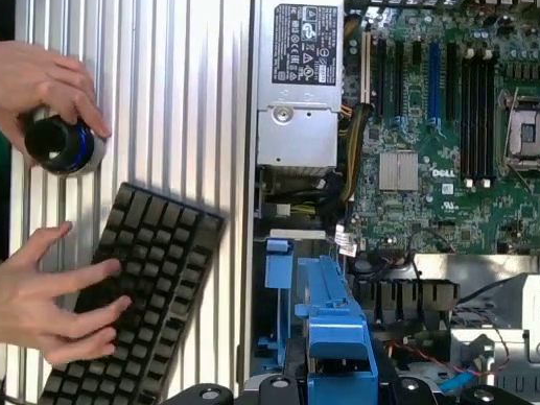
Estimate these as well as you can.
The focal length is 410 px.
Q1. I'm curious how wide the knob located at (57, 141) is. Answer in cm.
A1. 5.5 cm.

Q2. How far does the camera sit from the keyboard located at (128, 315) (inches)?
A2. 17.6 in.

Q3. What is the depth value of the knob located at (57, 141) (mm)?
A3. 425 mm.

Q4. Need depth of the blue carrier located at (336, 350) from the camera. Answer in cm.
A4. 12.2 cm.

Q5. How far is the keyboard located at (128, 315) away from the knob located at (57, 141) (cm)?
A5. 20.0 cm.

